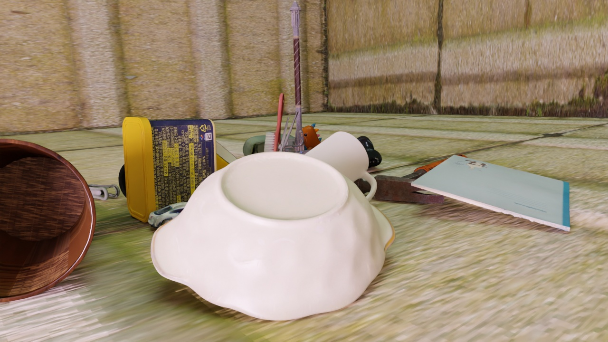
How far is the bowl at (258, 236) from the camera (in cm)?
37.7
